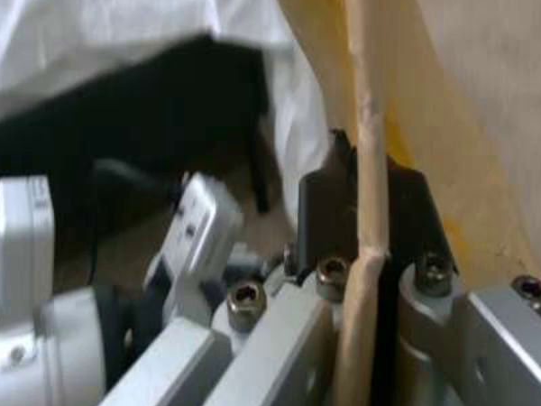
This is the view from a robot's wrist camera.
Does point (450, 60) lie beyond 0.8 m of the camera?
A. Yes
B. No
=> A
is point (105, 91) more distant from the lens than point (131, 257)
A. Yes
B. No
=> B
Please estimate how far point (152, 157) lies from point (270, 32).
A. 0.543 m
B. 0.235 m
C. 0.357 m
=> B
